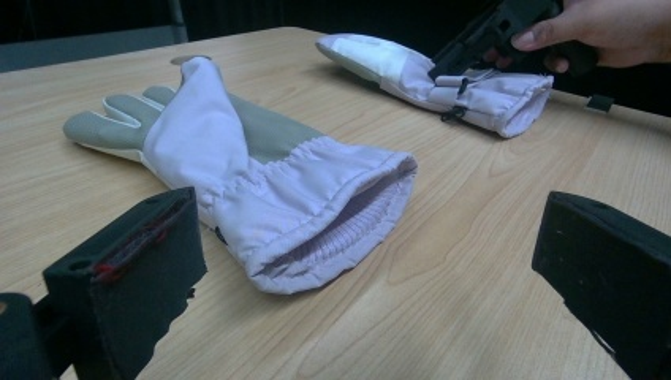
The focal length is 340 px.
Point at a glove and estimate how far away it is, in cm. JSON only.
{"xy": [489, 98], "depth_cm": 29.1}
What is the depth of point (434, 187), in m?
0.230
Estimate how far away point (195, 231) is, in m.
0.086
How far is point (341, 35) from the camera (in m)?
0.380
